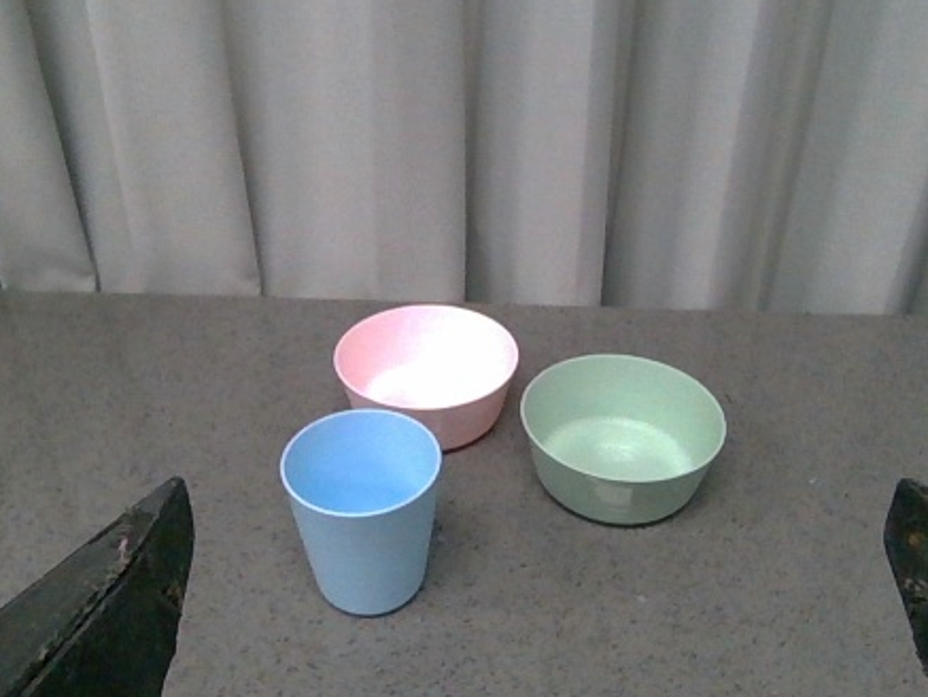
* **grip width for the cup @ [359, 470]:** 2.6 in
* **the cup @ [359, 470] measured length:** 4.0 in
